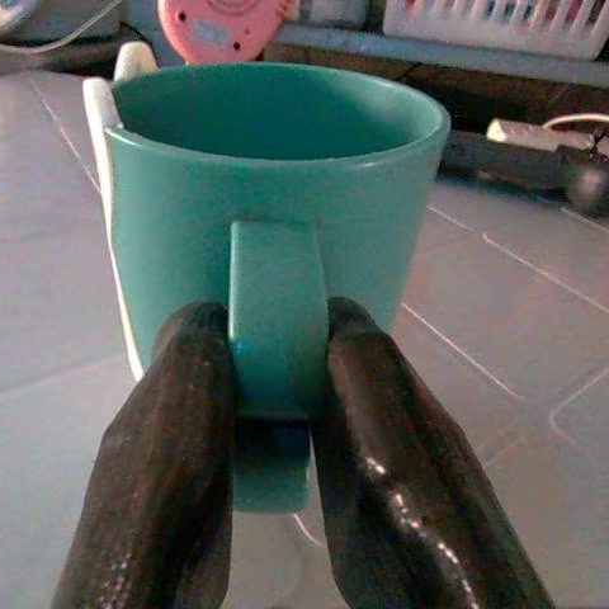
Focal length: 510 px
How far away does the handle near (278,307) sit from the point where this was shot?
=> 3.0 in.
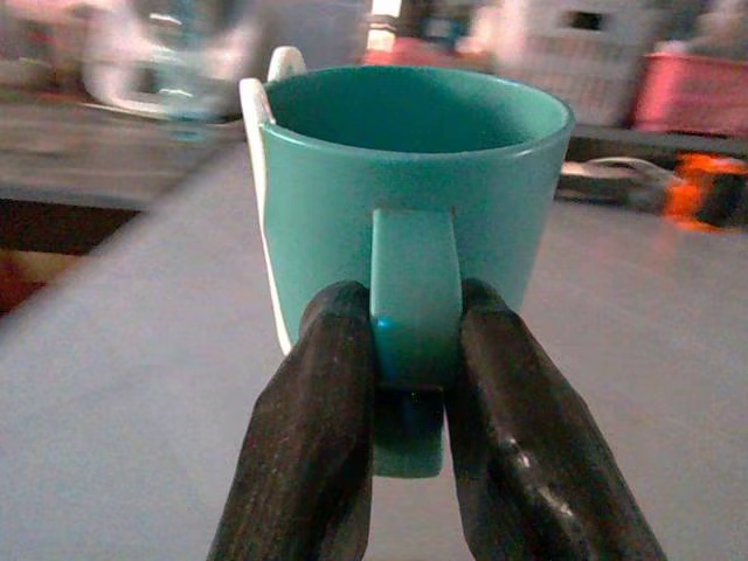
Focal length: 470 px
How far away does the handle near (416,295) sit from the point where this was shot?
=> 3.0 in.
